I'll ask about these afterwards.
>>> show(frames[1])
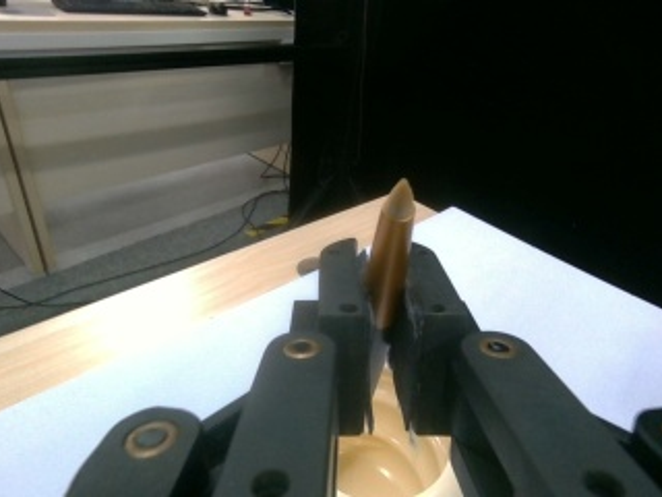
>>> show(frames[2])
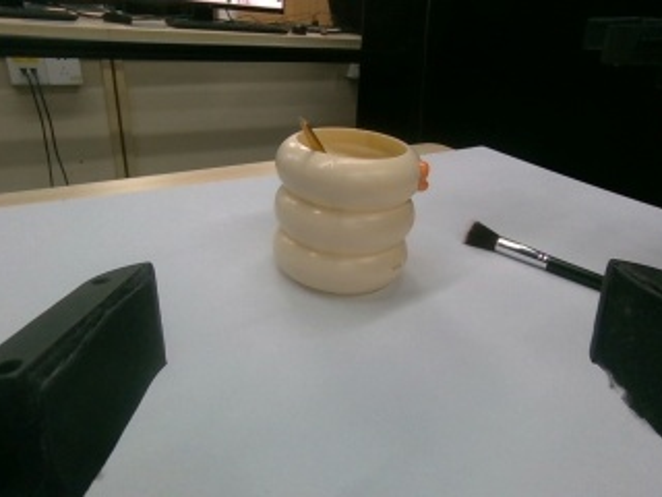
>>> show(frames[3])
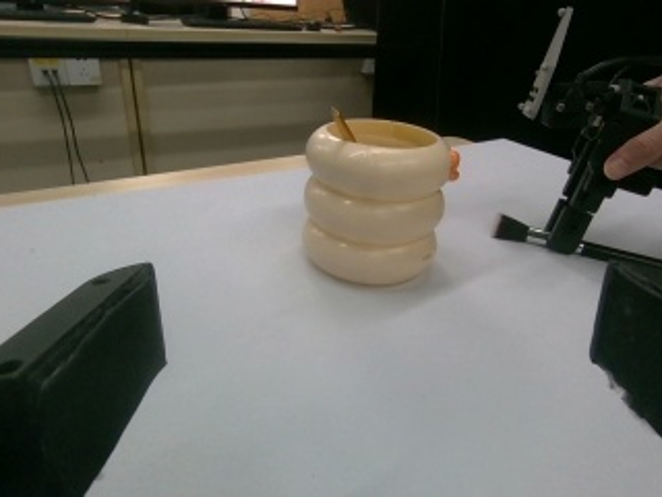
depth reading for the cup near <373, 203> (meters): 0.290
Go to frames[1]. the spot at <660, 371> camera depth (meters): 0.414
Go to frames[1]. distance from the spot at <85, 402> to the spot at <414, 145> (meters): 1.175
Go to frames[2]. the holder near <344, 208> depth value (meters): 0.284
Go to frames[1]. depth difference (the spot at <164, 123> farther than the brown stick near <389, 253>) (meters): 1.421
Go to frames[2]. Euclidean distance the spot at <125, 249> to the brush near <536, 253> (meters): 0.339
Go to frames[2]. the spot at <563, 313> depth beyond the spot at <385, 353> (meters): 0.052
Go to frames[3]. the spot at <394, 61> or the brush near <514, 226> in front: brush near <514, 226>
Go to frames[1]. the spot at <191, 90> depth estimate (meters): 1.522
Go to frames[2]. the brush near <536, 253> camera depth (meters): 0.384
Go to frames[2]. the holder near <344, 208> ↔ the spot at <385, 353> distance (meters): 0.093
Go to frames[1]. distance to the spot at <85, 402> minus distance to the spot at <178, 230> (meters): -1.465
